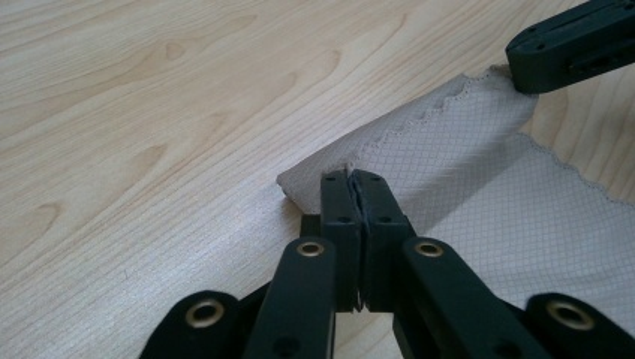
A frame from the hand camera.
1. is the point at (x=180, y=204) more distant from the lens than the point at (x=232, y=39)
No.
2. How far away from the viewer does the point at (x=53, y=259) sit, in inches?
5
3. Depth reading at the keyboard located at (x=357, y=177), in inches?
Keyboard not visible.
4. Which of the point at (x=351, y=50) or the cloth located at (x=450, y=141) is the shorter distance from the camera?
cloth located at (x=450, y=141)
